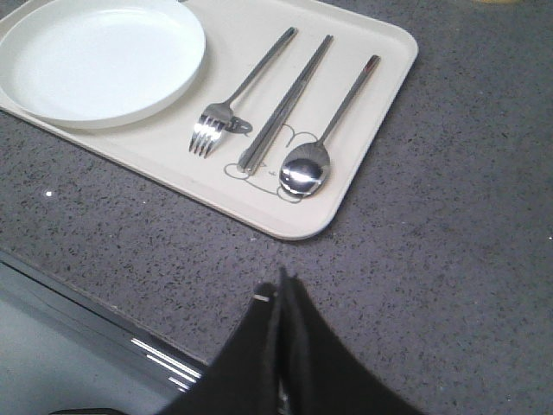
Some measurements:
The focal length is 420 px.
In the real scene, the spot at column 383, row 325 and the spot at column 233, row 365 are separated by 0.222 m, point to point.
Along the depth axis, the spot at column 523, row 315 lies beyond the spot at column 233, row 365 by 0.206 m.
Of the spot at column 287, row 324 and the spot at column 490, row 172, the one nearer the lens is the spot at column 287, row 324.
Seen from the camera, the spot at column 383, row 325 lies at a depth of 0.275 m.
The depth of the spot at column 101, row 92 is 0.378 m.
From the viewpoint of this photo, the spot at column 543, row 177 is 0.341 m away.
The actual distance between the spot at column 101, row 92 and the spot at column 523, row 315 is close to 0.370 m.
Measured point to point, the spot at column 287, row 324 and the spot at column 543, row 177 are 0.331 m apart.
